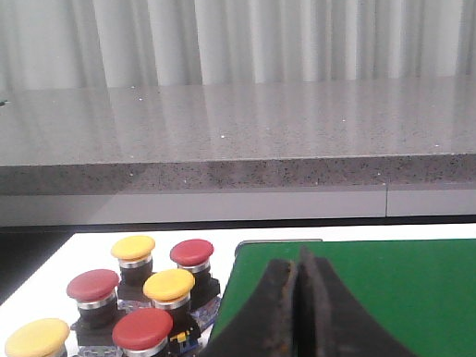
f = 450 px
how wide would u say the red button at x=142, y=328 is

3.7cm

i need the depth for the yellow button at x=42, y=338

29.7cm

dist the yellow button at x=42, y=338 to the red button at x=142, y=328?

6.4cm

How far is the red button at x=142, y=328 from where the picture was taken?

30.1cm

